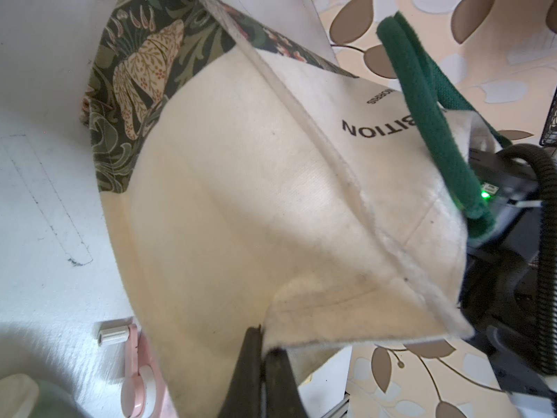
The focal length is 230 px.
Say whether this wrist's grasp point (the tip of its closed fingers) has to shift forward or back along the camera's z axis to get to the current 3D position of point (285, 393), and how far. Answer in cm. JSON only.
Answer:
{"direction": "back", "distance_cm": 3.3}

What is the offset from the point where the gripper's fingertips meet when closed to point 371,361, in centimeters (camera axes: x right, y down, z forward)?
(29.2, 39.0, 64.8)

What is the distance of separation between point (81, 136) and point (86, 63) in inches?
1.93

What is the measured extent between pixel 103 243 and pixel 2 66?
0.385 feet

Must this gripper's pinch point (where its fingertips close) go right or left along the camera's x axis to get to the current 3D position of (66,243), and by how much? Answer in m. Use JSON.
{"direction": "left", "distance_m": 0.144}

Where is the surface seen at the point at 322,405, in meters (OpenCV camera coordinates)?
(0.108, 0.454, 0.586)

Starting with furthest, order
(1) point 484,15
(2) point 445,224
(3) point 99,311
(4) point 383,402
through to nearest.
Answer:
(4) point 383,402 → (1) point 484,15 → (3) point 99,311 → (2) point 445,224

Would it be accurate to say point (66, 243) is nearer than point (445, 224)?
No

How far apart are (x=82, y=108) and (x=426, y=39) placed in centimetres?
54.6

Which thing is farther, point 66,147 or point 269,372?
point 66,147

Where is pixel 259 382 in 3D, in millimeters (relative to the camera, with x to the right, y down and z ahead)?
(-6, 48, 69)

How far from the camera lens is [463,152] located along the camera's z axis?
0.115 meters

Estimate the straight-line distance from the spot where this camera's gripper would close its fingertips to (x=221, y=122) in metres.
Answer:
0.096

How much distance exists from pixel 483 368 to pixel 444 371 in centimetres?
8.3

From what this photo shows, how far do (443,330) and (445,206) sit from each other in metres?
0.049

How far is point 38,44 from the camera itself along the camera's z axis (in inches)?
5.41

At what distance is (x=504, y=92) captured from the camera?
1.660 ft

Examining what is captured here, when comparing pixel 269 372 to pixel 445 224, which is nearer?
pixel 269 372

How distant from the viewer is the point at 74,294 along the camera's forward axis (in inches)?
6.36

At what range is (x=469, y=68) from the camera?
0.477 meters

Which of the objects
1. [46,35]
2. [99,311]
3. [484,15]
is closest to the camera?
[46,35]

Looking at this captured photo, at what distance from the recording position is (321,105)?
0.119 metres

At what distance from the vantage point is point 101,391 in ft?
0.592

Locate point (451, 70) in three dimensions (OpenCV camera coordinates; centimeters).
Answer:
(34.2, -25.9, 48.7)

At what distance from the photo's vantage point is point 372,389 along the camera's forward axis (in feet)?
2.379

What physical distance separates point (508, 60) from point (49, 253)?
2.294 feet

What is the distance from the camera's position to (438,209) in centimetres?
10.5
